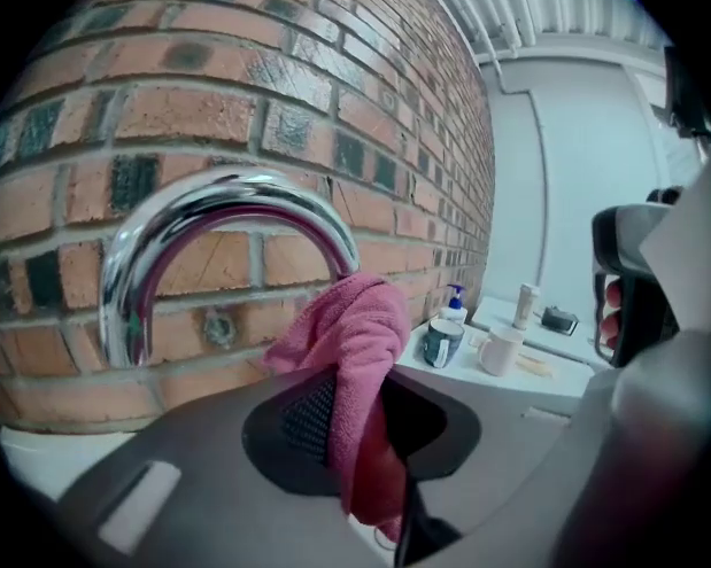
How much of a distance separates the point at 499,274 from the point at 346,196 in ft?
4.313

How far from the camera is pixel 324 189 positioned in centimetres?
16.6

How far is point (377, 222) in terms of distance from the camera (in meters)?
0.232

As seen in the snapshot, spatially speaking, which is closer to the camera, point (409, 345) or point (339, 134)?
point (339, 134)

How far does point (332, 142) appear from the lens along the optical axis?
0.507 feet

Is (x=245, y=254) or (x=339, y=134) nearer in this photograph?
(x=245, y=254)

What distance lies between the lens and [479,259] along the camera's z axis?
0.855 m

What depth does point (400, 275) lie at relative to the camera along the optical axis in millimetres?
307

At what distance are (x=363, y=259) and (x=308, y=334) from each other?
0.475 feet

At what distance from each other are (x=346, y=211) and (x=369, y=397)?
183 millimetres

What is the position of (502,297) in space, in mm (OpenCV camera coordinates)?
(1047, 100, 1025)

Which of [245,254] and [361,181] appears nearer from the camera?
[245,254]

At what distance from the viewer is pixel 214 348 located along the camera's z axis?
12.8 cm

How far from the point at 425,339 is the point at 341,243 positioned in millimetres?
353

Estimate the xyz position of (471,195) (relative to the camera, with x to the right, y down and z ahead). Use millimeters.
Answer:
(431, -327, 534)

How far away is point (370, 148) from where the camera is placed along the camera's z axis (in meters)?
0.189

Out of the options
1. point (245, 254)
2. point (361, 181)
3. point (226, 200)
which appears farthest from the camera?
point (361, 181)

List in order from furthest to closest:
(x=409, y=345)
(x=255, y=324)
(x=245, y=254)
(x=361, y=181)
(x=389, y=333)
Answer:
1. (x=409, y=345)
2. (x=361, y=181)
3. (x=255, y=324)
4. (x=245, y=254)
5. (x=389, y=333)

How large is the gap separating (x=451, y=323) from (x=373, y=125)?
399 millimetres

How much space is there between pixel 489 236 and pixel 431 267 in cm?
99.8

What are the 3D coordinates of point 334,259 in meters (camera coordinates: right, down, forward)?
(-0.013, -0.016, 0.110)

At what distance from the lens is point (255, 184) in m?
0.055

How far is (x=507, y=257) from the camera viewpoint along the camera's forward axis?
3.178ft
